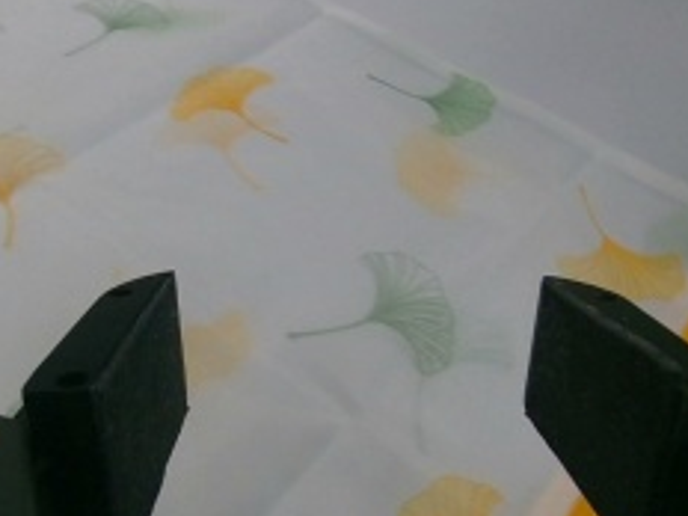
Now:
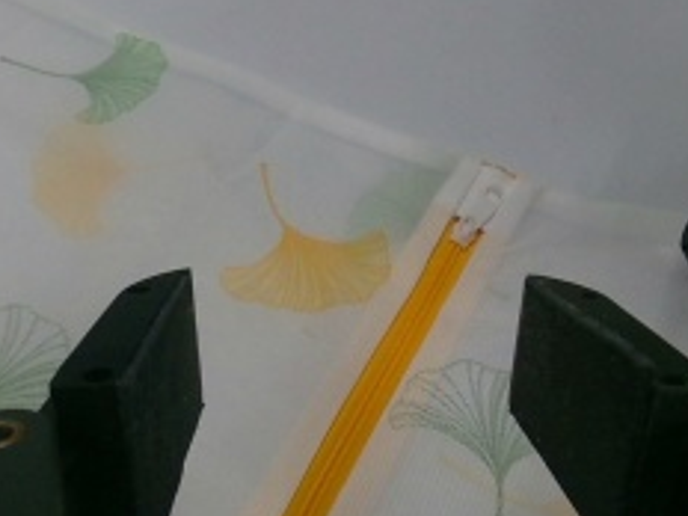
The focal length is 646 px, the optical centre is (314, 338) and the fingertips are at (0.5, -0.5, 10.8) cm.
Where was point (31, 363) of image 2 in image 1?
[416, 295]
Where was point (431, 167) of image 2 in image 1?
out of view
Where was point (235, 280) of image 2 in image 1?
[570, 266]
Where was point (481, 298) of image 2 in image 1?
out of view
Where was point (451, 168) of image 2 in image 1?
out of view
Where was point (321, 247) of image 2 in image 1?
[630, 256]
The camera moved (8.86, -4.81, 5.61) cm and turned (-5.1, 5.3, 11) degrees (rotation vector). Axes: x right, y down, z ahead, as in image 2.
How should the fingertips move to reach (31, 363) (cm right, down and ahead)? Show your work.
In image 1: (416, 295)
Lens distortion: small
With the camera's turn undone = (416, 295) rotated by (5.1, -5.3, -11) degrees = (341, 225)
Parallax in x = 341 - 31 = 310 px
Pixels from centre = 341 - 314 = 27 px
Depth = (focal length * move right - pixels from centre * move ahead) / parallax = (646 * 8.86 - 27 * 5.61) / 310 = (5723.56 - 151.47) / 310 = 5572.09 / 310 = 18.0 cm
Right of the camera = (x - centre x) * depth / focal length = (31 - 314) * 18.0 / 646 = -7.9 cm
Down from the camera = (y - centre y) * depth / focal length = (363 - 338) * 18.0 / 646 = 0.7 cm
From the fingertips = (right, down, depth) - fingertips = (-7.9, 0.7, 18.0) - (0.5, -0.5, 10.8) = (-8.4, 1.2, 7.2) cm
Would the fingertips close on that exact spot? no
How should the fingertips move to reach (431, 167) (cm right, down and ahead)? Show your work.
In image 1: out of view, so can't triangulate
Estimated depth ≈ 22.6 cm
Right of the camera = (x - centre x) * depth / focal length = (431 - 314) * 22.6 / 646 = 4.1 cm
Down from the camera = (y - centre y) * depth / focal length = (167 - 338) * 22.6 / 646 = -6.0 cm
From the fingertips = (right, down, depth) - fingertips = (4.1, -6.0, 22.6) - (0.5, -0.5, 10.8) = (3.6, -5.5, 11.8) cm
Would the fingertips close on that exact spot? no
